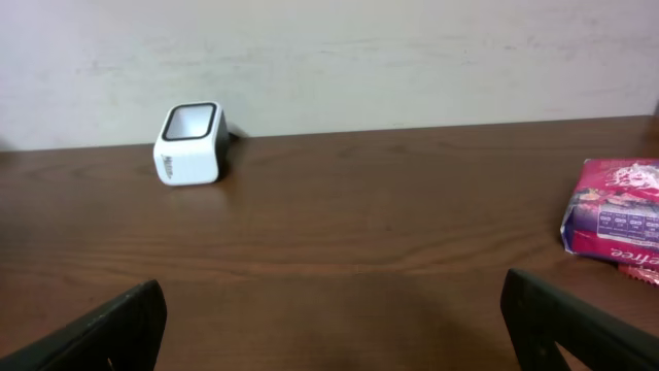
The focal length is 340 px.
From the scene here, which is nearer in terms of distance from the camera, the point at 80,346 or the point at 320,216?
the point at 80,346

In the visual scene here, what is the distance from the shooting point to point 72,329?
68 millimetres

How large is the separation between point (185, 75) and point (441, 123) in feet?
1.498

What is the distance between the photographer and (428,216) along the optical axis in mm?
391

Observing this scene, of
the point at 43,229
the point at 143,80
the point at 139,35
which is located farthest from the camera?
the point at 143,80

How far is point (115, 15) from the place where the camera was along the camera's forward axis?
1.707ft

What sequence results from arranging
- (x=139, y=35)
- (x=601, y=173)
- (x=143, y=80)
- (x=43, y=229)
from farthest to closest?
(x=143, y=80) > (x=139, y=35) > (x=43, y=229) > (x=601, y=173)

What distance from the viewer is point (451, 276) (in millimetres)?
313

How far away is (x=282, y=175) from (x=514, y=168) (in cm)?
33.3

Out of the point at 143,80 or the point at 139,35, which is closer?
the point at 139,35

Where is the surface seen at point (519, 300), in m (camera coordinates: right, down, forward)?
(0.050, 0.030, 0.087)

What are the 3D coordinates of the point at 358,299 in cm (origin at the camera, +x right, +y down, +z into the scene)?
(2.9, 10.3, 29.9)

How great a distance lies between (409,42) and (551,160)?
0.280 meters

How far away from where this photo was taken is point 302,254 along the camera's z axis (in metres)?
0.354

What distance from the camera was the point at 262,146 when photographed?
1.943 ft

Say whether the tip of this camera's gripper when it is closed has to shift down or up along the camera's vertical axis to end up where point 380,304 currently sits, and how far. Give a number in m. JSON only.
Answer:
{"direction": "down", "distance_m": 0.071}

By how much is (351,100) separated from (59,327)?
49.1 cm

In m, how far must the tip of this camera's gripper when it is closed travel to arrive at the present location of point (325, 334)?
0.197

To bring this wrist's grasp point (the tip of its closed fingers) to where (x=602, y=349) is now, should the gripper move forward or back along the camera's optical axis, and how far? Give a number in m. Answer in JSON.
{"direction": "back", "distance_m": 0.033}

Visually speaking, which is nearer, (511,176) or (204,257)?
(204,257)

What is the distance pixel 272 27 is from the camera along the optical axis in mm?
527

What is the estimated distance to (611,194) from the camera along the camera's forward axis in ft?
0.974

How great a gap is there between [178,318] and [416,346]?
204 millimetres

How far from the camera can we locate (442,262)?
32.9 centimetres

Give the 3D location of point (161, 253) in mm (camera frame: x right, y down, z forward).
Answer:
(-185, 77, 371)

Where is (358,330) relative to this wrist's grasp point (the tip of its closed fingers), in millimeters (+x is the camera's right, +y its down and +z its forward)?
(27, 85, 178)

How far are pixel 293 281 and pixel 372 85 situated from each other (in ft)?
1.250
